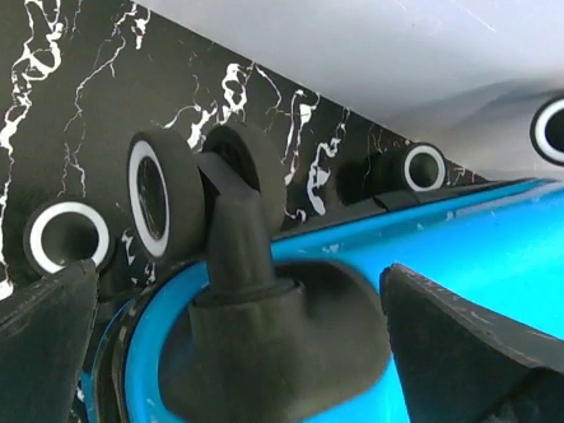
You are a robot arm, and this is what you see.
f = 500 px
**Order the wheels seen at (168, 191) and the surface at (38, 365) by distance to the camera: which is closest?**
The surface at (38, 365).

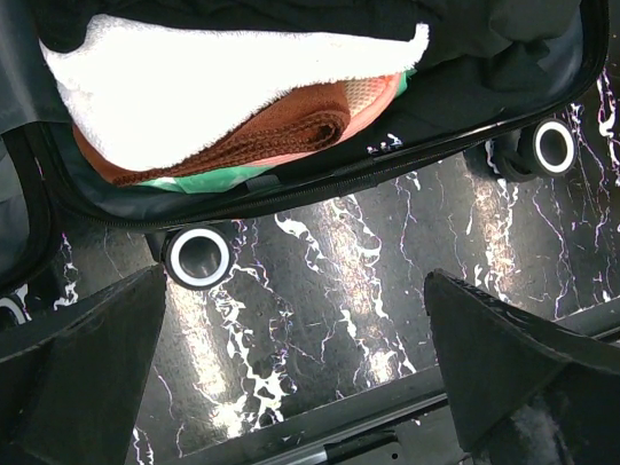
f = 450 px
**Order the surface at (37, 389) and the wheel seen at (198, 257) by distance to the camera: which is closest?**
The surface at (37, 389).

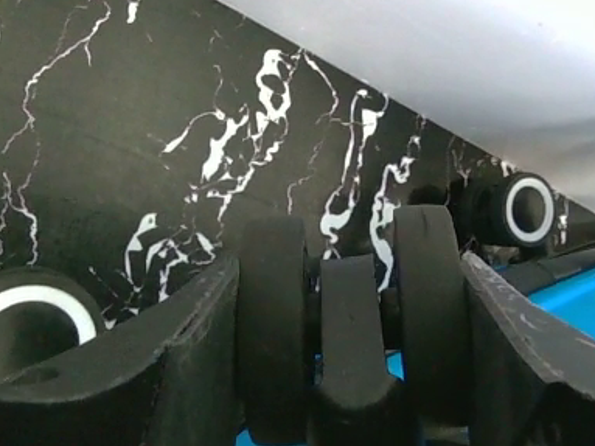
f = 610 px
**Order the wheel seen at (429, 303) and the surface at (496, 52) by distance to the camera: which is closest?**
The wheel seen at (429, 303).

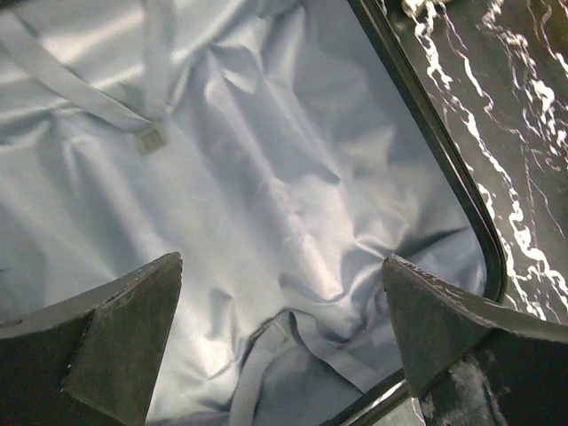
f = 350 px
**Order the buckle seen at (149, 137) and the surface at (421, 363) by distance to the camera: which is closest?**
The surface at (421, 363).

